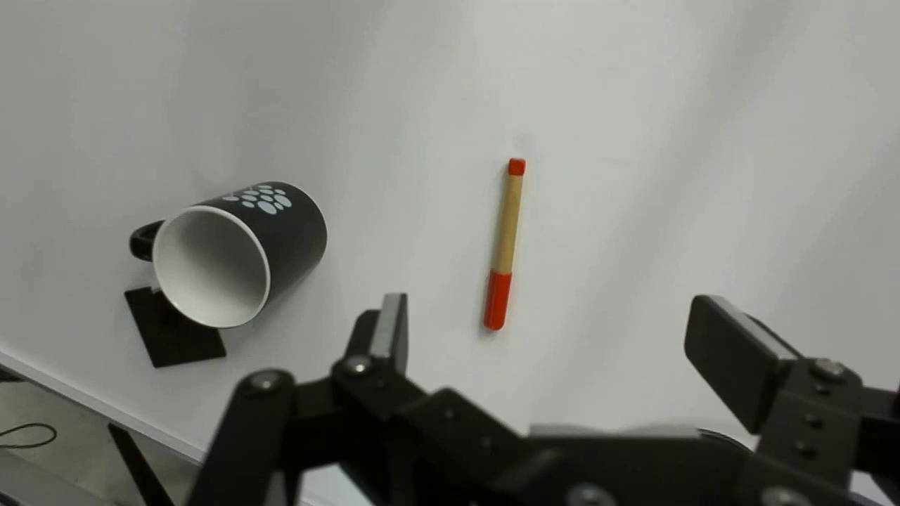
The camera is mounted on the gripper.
Could you tell me how far apart the red-and-tan marker located at column 501, row 269 and the mug located at column 235, row 248 really are? Report lengths in m. Just the number.
=> 0.192
Give me the longest visible dimension of the mug. Report lengths in m. Just the number.
=> 0.125
Can I get the width of the mug? Report lengths in m. Just the number.
=> 0.080
Compute the depth of the red-and-tan marker in camera coordinates. Report lengths in m. Just the number.
=> 0.400
For this image, determine the depth of the mug. Report lengths in m. Just the number.
=> 0.346
